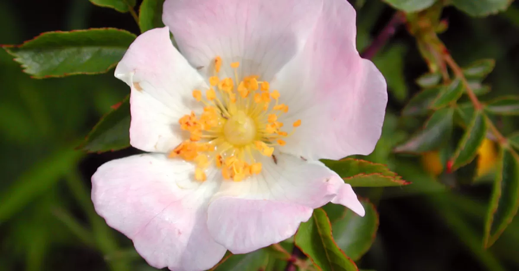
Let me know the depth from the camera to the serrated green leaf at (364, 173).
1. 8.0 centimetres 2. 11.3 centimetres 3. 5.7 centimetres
2

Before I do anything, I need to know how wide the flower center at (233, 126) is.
1.9 centimetres

